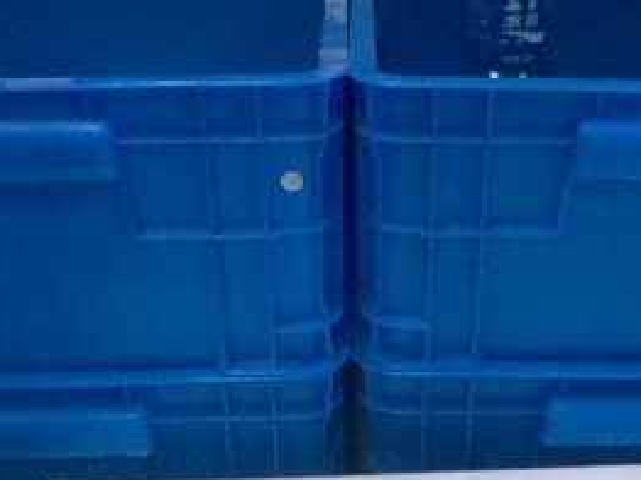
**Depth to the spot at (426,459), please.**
approx. 22.2 inches

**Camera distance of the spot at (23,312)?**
approx. 20.5 inches

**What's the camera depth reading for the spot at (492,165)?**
approx. 19.3 inches

